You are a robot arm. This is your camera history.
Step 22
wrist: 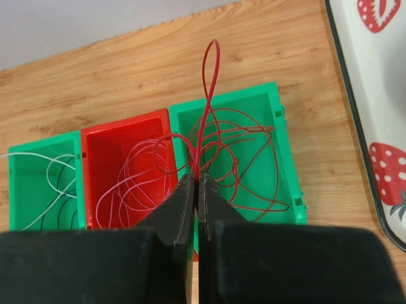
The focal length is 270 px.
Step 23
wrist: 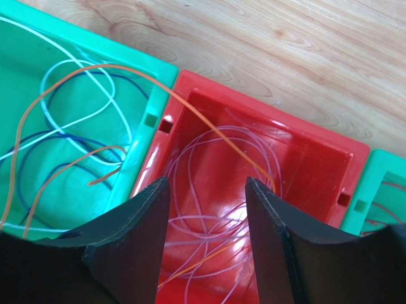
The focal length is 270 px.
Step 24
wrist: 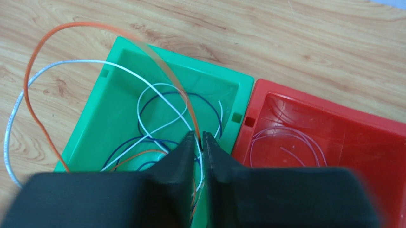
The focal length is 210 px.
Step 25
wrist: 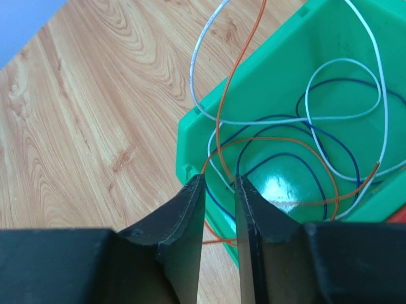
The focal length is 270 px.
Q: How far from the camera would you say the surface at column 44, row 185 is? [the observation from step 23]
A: That's 23.7cm.
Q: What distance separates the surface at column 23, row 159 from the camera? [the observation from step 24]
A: 23.9cm from the camera.
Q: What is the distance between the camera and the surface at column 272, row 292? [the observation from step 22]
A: 3.0cm or so.
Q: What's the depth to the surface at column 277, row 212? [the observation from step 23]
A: I'd say 9.1cm.
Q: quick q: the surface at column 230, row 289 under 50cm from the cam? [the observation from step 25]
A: Yes.
